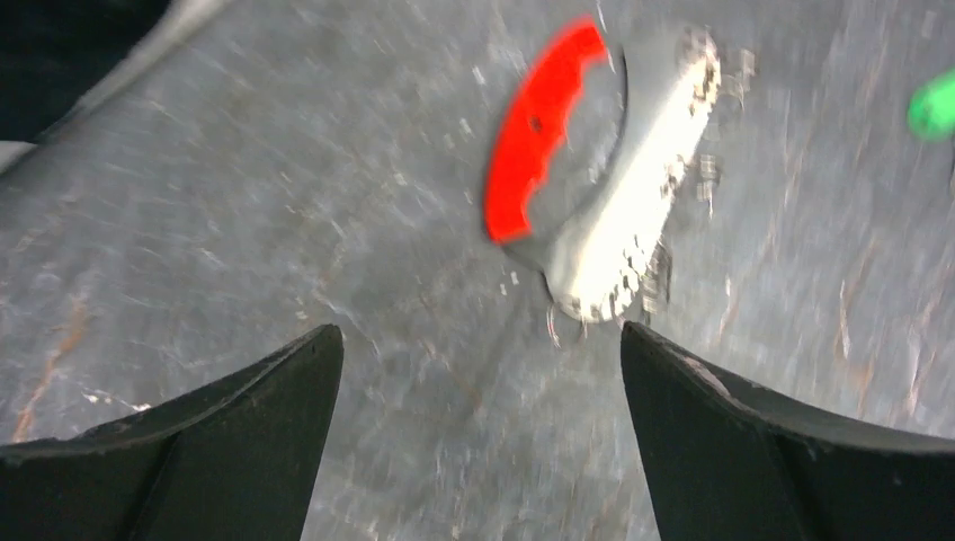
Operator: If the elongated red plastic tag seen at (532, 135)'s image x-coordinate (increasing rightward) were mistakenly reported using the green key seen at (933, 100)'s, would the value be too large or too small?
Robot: too large
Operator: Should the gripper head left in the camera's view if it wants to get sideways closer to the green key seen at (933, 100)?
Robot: no
